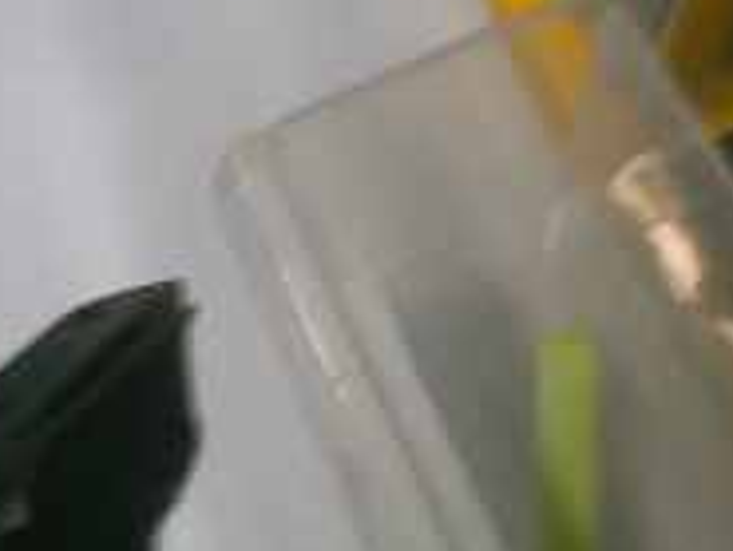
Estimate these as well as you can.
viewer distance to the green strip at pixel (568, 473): 0.192 m.
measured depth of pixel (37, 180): 0.266 m.
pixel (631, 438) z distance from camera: 0.222 m.
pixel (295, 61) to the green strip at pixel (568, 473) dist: 0.153 m.
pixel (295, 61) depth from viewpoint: 0.272 m.
